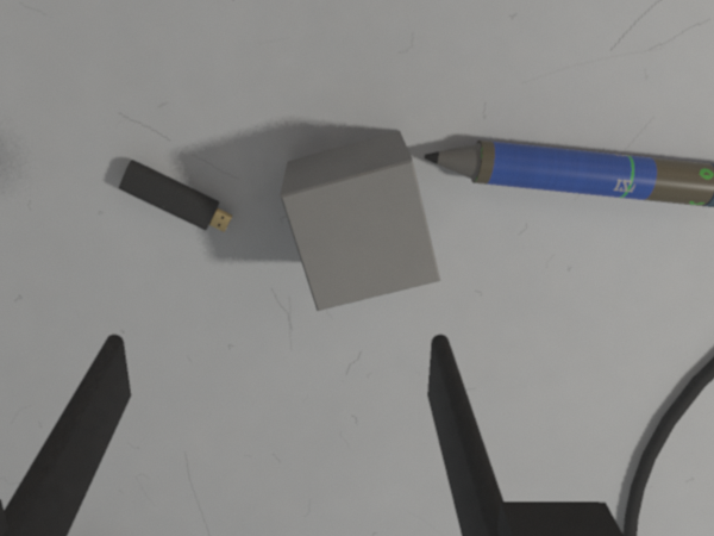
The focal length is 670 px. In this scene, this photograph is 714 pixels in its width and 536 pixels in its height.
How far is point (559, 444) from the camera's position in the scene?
328 mm

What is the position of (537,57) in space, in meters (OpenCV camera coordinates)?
(0.067, -0.078, 0.255)

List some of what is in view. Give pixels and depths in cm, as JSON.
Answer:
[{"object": "block", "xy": [358, 220], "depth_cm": 22.9}, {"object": "marker", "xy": [595, 173], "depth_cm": 25.7}, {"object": "plug", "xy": [173, 197], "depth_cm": 26.2}]

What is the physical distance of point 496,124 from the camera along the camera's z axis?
264 millimetres

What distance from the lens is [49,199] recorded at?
0.881ft

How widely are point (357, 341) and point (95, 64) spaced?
0.157m

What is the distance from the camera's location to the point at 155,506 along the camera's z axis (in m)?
0.336

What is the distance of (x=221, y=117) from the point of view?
258 mm

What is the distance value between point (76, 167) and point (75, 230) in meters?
0.028

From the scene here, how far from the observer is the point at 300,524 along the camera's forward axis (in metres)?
0.344

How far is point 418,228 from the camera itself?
23.1 centimetres

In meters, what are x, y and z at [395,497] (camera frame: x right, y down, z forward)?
(0.019, 0.115, 0.338)

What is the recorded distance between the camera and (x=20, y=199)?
10.56 inches

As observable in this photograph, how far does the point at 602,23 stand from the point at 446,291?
0.119 meters

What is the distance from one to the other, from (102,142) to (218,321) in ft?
0.295
